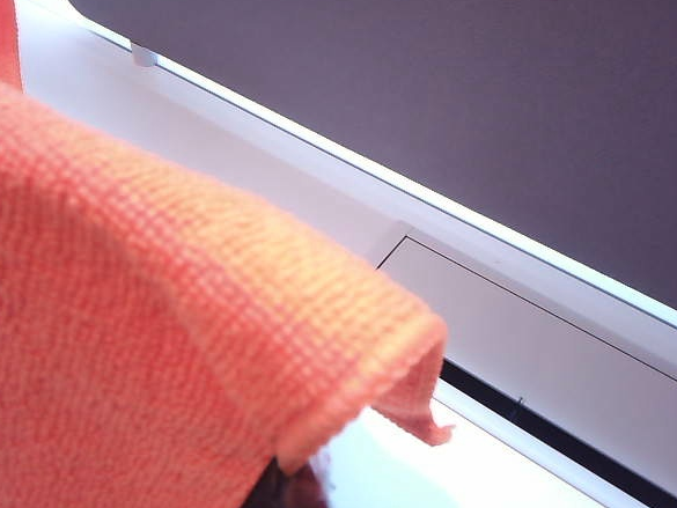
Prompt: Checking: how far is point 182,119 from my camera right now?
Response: 46.0 cm

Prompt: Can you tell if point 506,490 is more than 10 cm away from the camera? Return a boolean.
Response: True

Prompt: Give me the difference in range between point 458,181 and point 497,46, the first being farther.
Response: 7.3 cm

